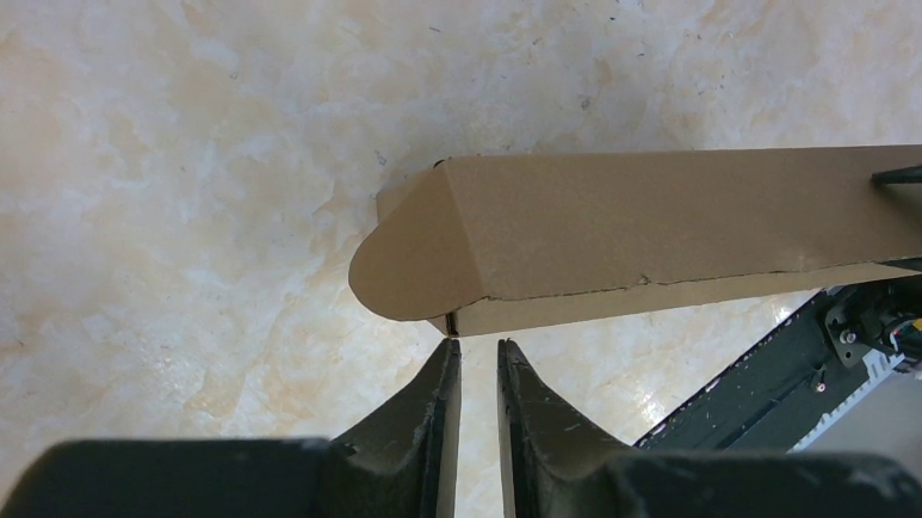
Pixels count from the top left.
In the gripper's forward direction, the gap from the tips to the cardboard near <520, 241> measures 1 inch.
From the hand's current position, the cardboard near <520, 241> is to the right.
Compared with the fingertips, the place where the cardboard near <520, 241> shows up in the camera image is higher.
